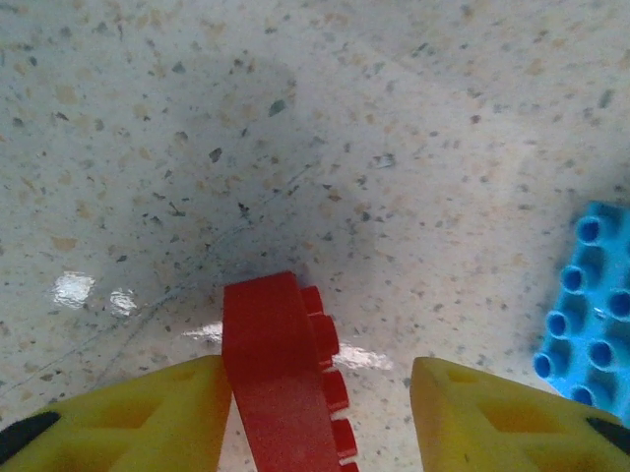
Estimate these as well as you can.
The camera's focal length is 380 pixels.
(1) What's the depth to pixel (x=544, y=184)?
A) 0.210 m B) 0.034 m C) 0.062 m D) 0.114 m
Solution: D
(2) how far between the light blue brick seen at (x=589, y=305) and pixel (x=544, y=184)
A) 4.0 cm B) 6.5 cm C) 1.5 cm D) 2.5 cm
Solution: A
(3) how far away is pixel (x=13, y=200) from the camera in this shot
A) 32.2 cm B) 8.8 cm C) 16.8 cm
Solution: B
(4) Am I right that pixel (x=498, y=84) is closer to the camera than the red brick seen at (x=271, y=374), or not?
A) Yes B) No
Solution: B
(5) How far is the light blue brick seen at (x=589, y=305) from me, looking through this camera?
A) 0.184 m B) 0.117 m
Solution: B
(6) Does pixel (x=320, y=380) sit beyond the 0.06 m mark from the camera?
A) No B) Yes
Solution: B
